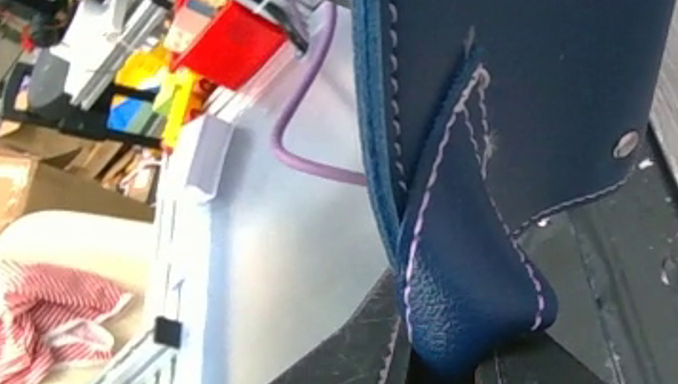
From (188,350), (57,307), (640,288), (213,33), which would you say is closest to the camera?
(640,288)

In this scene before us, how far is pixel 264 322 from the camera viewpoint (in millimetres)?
700

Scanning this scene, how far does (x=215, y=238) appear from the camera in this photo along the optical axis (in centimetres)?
84.3

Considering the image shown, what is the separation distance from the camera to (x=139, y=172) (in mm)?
3494

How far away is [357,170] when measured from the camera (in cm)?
67.1

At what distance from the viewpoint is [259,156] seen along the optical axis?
0.83 m

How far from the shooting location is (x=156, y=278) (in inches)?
36.47

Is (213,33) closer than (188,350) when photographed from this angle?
No

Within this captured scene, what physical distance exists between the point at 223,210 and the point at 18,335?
2.973 feet

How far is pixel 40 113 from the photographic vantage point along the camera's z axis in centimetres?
177.8

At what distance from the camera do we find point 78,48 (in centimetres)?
145.2

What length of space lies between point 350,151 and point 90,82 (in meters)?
0.90

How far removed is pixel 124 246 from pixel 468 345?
1.72 meters

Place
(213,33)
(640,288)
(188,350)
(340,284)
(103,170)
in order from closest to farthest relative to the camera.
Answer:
(640,288), (340,284), (188,350), (213,33), (103,170)

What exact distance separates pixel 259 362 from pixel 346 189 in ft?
0.51

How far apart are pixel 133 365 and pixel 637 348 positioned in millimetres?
560

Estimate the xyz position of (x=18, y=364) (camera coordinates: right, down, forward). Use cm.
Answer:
(-57.7, 31.4, 160.3)

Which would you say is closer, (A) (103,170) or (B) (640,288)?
(B) (640,288)

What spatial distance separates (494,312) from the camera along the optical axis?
100 mm

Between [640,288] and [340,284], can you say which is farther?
[340,284]

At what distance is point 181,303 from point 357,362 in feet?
2.54

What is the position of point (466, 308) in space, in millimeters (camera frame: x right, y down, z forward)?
(16, 14, 99)

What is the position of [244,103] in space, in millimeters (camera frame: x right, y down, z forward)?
(-99, -96, 918)
